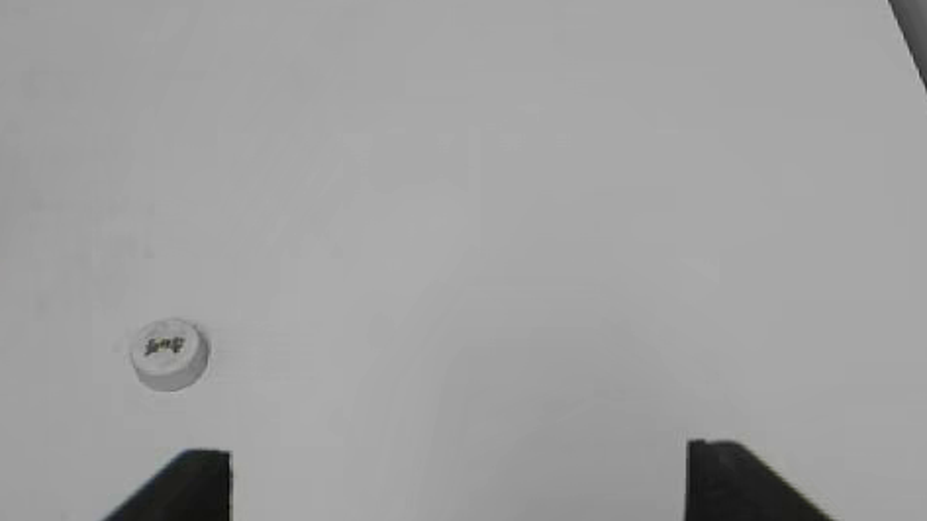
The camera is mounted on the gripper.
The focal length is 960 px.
### Sideways move to line up with the white cap seen at (169, 351), please.
Options: left: 12.2 cm | right: 12.2 cm
left: 12.2 cm

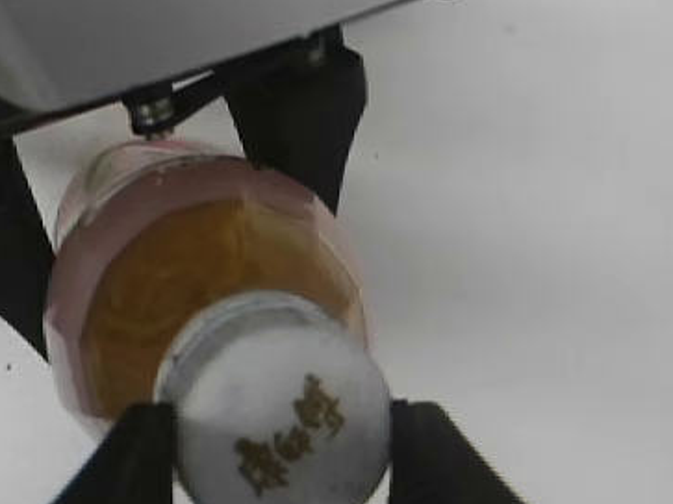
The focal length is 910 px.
### Sideways move to line up with the bottle seen at (204, 286), please.
Left: 1.0 cm

